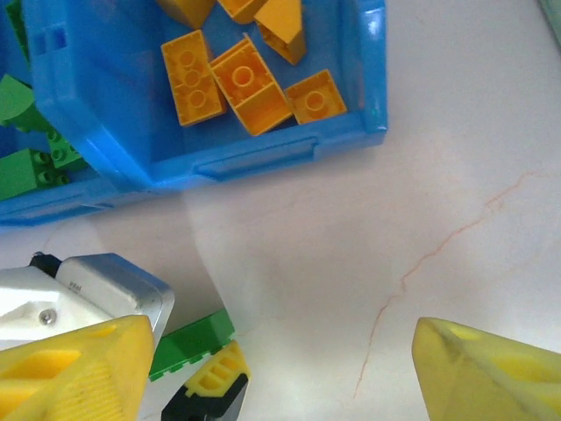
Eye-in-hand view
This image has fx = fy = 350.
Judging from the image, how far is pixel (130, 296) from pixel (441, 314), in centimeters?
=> Around 19.3 cm
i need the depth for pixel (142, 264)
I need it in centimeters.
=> Around 26.7 cm
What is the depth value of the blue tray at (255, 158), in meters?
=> Around 0.208 m
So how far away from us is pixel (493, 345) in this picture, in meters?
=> Around 0.075 m
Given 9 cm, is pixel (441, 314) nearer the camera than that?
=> No
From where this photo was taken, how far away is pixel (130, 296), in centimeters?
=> Around 12.4 cm
